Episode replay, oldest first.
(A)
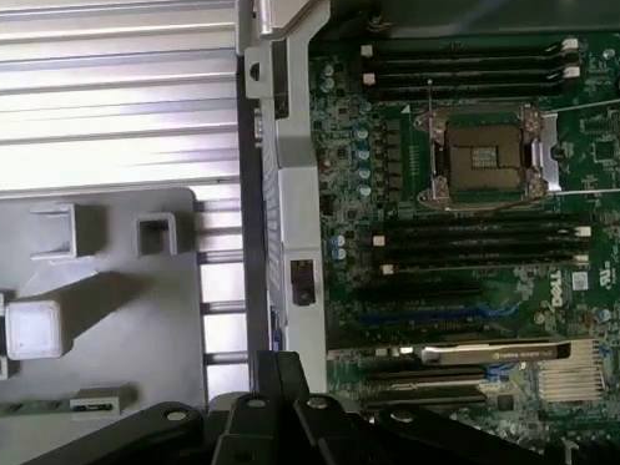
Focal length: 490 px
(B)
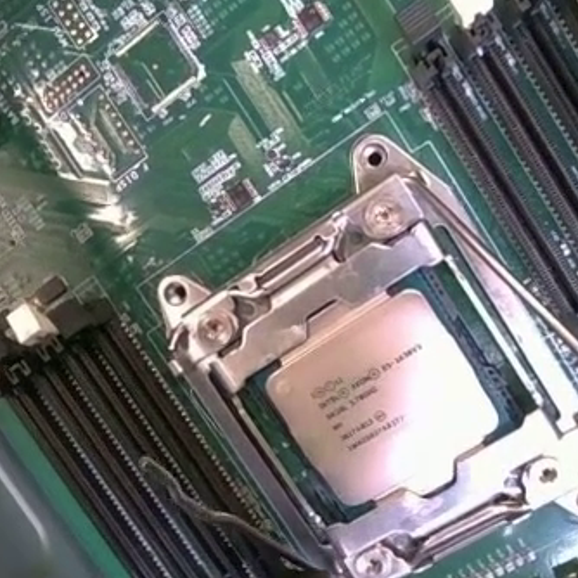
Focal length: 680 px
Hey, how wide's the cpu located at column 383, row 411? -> 1.7in
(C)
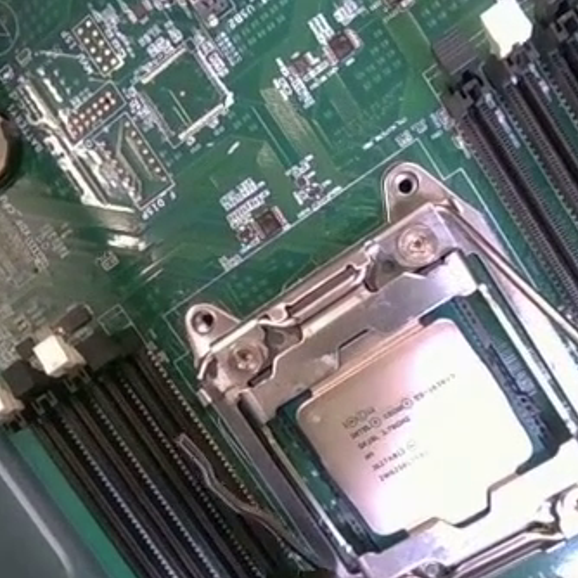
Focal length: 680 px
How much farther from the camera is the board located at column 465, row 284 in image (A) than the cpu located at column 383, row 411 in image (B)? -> 8.0in
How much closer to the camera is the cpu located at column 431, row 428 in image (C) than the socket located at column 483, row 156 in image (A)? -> 8.1in
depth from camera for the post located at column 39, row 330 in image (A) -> 9.2in
